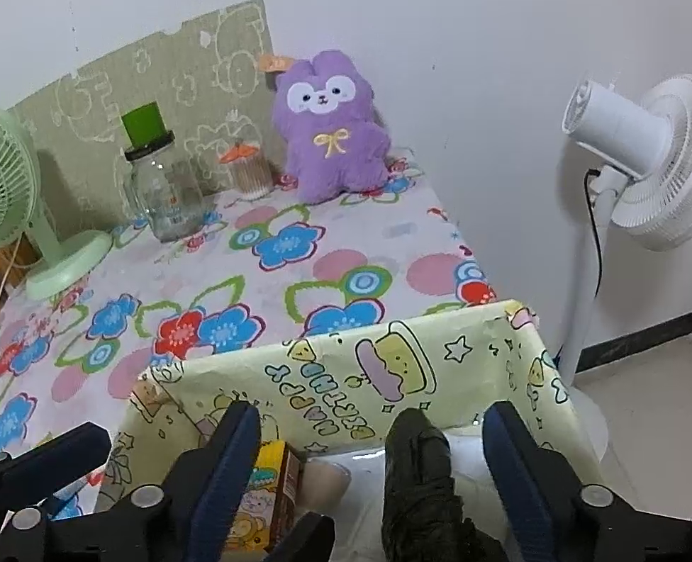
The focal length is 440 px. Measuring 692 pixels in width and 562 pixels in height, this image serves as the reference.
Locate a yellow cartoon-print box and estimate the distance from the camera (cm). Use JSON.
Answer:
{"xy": [445, 359], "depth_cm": 19.9}

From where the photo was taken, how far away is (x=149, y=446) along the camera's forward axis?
18.5 centimetres

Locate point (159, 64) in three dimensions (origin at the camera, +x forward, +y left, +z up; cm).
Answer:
(55.7, 28.4, 32.7)

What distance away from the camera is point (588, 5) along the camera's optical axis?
53.3 cm

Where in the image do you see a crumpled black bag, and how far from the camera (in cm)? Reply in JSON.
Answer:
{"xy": [431, 508], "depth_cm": 14.2}

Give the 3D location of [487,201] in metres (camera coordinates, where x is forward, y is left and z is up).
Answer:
(0.735, -0.248, 0.142)

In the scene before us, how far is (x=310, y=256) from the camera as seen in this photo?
0.450 meters

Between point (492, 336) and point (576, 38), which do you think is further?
point (576, 38)

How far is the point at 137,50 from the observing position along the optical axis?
1.768ft

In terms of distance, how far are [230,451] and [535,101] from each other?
724mm

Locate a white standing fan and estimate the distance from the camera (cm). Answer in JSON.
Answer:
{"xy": [651, 168], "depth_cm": 49.9}

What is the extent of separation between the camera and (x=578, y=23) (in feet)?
1.819

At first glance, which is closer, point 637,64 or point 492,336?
point 492,336

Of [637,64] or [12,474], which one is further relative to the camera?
[637,64]

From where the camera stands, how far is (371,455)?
0.232m

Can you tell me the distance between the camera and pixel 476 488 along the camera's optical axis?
18.9 centimetres

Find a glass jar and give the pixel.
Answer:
(162, 193)

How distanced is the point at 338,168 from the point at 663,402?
3.400ft

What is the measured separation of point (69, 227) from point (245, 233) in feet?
1.357

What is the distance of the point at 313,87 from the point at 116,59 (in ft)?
1.051

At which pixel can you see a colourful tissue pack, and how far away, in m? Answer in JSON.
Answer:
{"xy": [271, 497], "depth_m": 0.188}

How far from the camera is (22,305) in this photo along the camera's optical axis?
550 mm

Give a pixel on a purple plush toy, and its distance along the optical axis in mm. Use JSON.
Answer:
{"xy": [332, 129], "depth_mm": 520}
